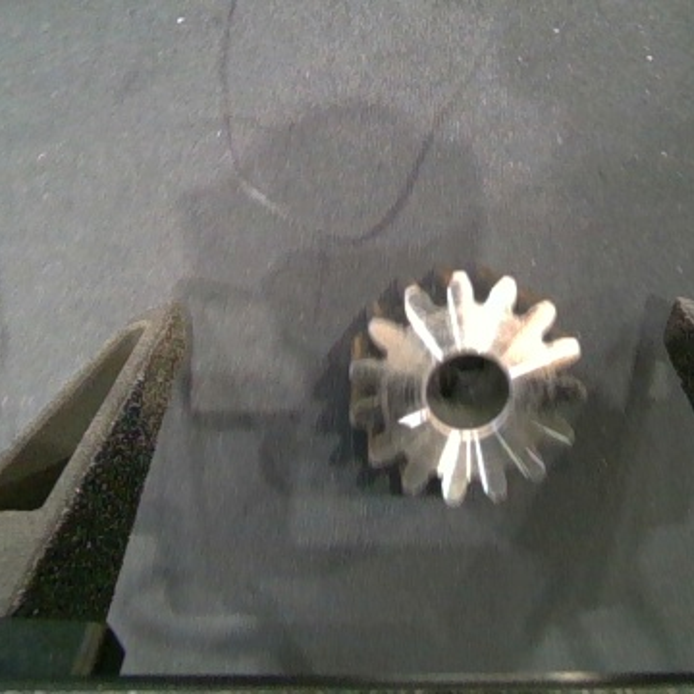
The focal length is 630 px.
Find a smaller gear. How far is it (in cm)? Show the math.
Pixel: (465, 386)
Opposite edges: (353, 388), (579, 388)
Apparent span = 579 − 353 = 226 px
Actual span ≈ 4.0 cm
Distance from the camera = focal length × actual span ÷ apparent span = 630 × 4.0 ÷ 226 = 11.2 cm
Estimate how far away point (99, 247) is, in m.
0.130
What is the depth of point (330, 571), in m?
0.145
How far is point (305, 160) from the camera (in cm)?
12.6
